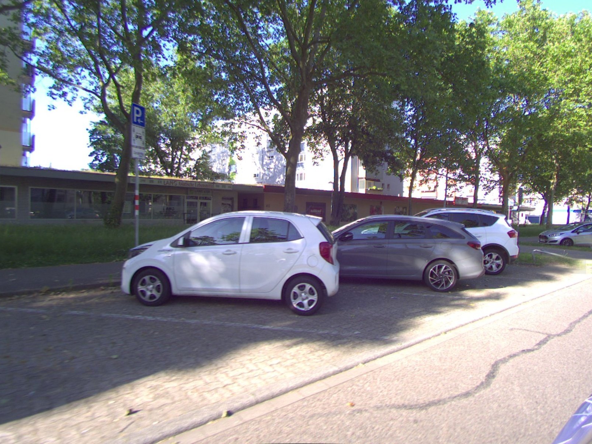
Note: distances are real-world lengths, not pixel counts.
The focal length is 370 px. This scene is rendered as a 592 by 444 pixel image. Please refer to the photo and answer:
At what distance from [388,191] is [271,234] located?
4867cm

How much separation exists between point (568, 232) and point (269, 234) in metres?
20.0

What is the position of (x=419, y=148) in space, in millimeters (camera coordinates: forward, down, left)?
(38637, -7522, -13130)

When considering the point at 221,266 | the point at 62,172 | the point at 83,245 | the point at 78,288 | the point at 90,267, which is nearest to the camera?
the point at 221,266

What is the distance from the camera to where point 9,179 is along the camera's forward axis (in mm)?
22418

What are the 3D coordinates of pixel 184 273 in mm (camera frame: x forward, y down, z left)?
(5669, 765, 1709)

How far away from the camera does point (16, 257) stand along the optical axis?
825 cm

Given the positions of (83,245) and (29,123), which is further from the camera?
(29,123)

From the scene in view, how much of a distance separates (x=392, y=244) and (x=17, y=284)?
22.6ft

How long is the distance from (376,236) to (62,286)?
6.48m

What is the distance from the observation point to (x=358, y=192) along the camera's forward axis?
41.0 meters

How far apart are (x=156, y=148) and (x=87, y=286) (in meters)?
42.2

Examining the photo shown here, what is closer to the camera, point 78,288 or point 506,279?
point 78,288

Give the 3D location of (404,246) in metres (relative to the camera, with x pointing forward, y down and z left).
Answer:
(7.47, 0.49, -2.23)

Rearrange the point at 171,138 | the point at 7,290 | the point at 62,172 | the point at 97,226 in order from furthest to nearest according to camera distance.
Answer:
the point at 171,138, the point at 62,172, the point at 97,226, the point at 7,290

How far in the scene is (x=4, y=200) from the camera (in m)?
22.3

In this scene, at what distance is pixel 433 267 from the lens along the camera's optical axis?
290 inches

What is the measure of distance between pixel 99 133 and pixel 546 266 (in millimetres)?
57655

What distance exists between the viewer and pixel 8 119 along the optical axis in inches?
938

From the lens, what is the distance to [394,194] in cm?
4557

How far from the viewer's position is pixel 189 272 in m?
5.66

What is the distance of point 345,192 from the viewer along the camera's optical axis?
130 feet

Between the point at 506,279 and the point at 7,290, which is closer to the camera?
the point at 7,290
